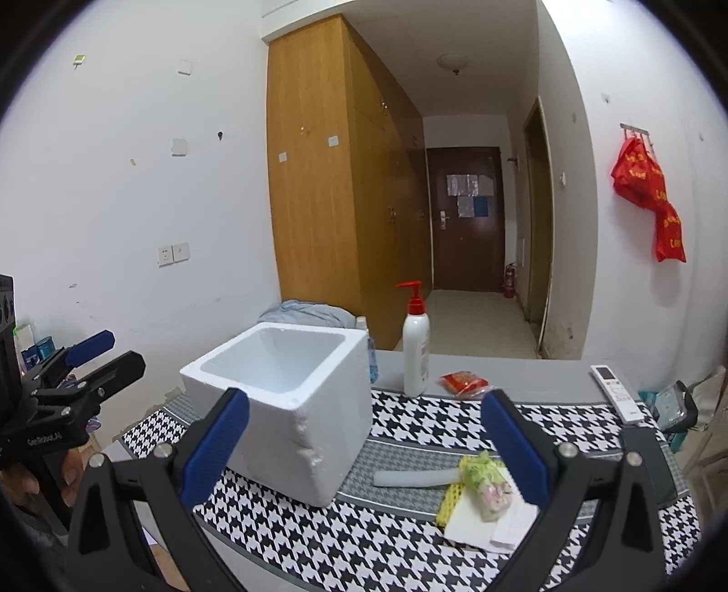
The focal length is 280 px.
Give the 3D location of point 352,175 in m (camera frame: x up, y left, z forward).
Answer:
(0.746, 0.066, 1.421)

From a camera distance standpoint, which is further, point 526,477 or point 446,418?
point 446,418

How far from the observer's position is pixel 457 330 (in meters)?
2.572

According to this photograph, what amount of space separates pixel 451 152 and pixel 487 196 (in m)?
0.781

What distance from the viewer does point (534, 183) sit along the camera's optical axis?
2112 millimetres

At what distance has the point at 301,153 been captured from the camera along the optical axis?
146.6 cm

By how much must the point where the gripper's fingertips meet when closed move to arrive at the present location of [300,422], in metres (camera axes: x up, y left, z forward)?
(-0.059, 0.055, 0.092)

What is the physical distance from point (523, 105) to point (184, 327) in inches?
129.67

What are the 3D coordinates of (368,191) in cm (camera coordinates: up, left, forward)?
(73.7, -2.5, 163.3)

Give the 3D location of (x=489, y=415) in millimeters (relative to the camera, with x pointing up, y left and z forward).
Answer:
(-42, -50, 98)

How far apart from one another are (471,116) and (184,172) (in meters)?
3.680

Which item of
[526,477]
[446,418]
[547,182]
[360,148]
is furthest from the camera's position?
[547,182]

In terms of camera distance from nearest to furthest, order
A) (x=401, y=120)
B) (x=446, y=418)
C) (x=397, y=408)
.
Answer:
(x=446, y=418) < (x=397, y=408) < (x=401, y=120)

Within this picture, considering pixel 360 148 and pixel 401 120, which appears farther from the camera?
pixel 401 120

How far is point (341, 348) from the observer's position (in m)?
0.319

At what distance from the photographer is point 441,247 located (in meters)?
3.780

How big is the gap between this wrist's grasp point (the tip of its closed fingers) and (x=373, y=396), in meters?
0.378

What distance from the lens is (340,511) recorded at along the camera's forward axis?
0.861ft

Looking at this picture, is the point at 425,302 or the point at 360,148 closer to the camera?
the point at 360,148

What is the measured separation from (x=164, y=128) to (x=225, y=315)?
3.506ft

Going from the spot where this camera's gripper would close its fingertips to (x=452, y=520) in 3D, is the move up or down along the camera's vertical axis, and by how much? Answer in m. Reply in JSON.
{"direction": "down", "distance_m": 0.183}

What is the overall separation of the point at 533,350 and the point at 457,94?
291.5 centimetres

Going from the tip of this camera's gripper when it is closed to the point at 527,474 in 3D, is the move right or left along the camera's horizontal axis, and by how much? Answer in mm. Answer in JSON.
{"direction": "right", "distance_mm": 50}

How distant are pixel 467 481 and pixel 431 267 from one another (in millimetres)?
3841

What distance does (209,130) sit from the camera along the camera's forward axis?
109.7 centimetres

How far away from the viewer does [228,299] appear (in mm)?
1419

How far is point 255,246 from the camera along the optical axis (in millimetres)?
1579
